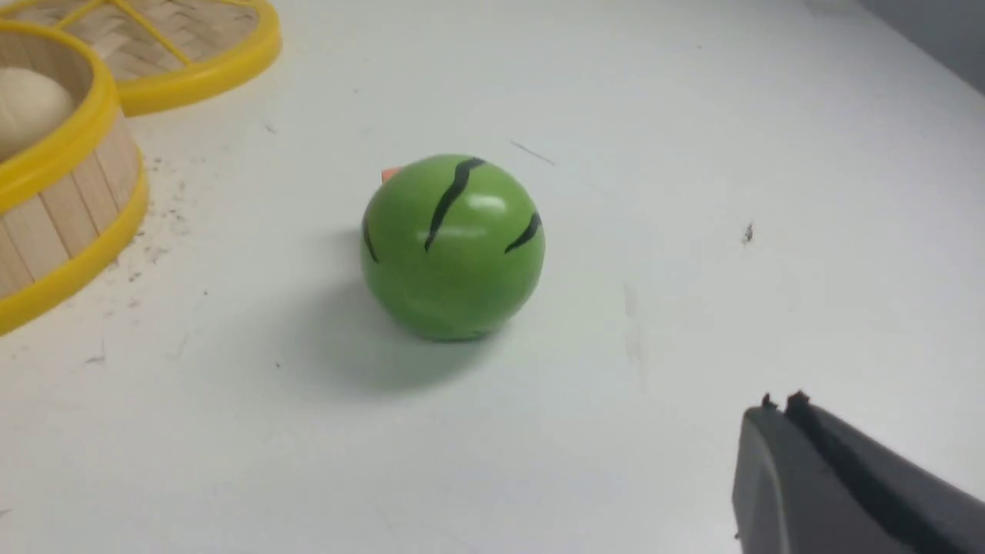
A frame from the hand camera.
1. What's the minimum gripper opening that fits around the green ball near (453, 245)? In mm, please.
72
